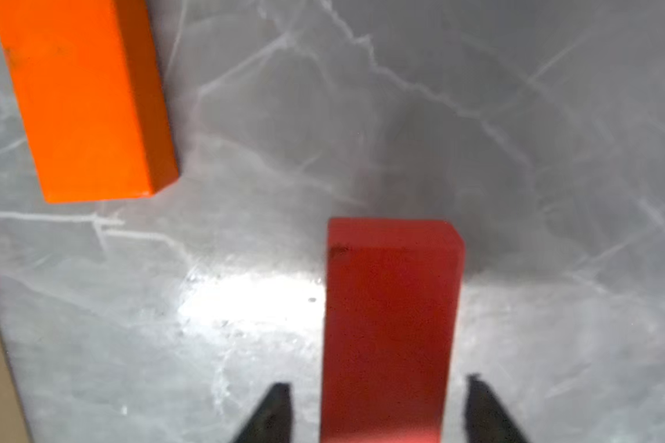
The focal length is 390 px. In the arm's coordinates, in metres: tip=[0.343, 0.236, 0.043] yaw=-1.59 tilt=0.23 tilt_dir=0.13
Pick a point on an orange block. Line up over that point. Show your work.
Orange block: at (64, 17)
Going straight down, the gripper lands at: (363, 406)
Offset right in the picture ~ -0.071 m
Offset up in the picture ~ 0.086 m
Picture right, in the arm's axes = (cos(yaw), sin(yaw)) = (cos(-1.59), sin(-1.59)) = (-0.019, -1.000)
Picture up, in the arm's axes = (-sin(yaw), cos(yaw)) = (1.000, -0.019)
Move = offset right * picture right + offset up * picture up = -0.071 * (-0.019, -1.000) + 0.086 * (1.000, -0.019) = (0.087, 0.069) m
New position = tip + move = (0.343, 0.236) + (0.087, 0.069) = (0.430, 0.305) m
Length of the move = sqrt(0.087**2 + 0.069**2) = 0.111 m
Lined up already (within 0.02 m)? 0.111 >= 0.02, so no
